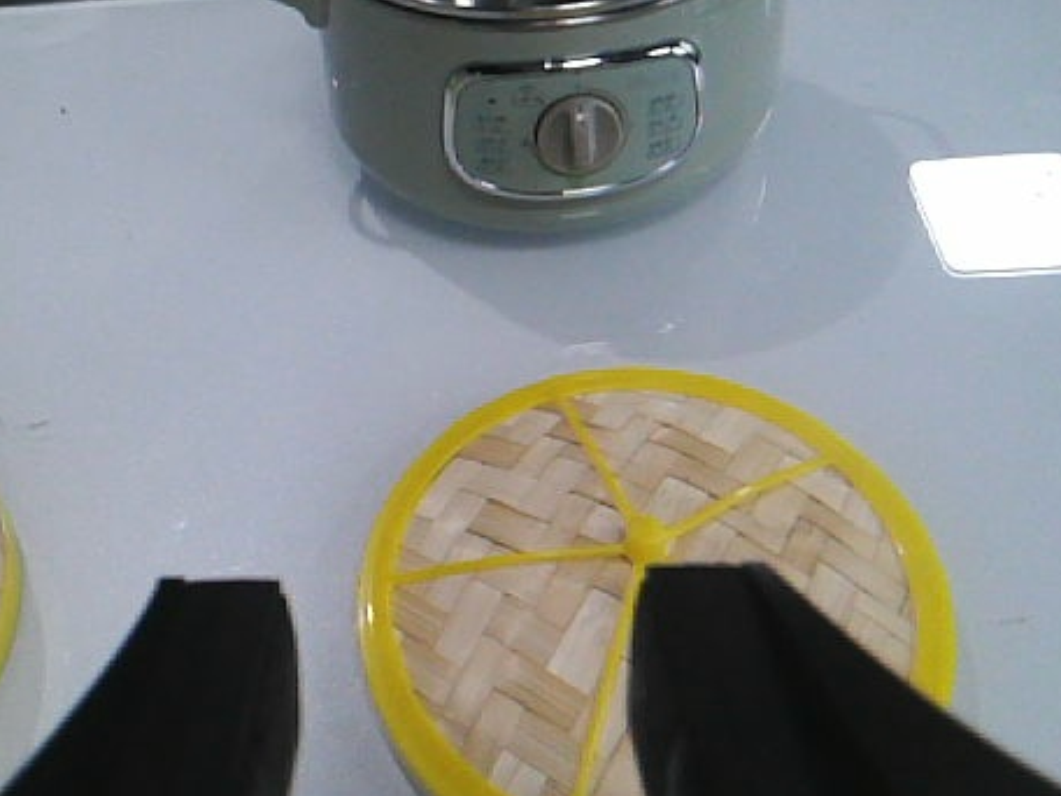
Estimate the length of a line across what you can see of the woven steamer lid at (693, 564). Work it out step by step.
Actual size ≈ 22.2 cm
Edge pixels: (407, 771), (855, 449)
Apparent size = sqrt((855 - 407)^2 + (771 - 449)^2) = 552 px
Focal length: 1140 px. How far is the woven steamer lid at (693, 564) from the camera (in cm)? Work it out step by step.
Depth = focal length * actual size / apparent size = 1140 * 22.2 / 552 = 45.8 cm
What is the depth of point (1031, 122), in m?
0.641
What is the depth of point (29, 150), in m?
0.705
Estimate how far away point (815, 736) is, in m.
0.087
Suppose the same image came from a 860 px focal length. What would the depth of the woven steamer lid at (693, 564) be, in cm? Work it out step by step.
Depth = focal length * actual size / apparent size = 860 * 22.2 / 552 = 34.6 cm
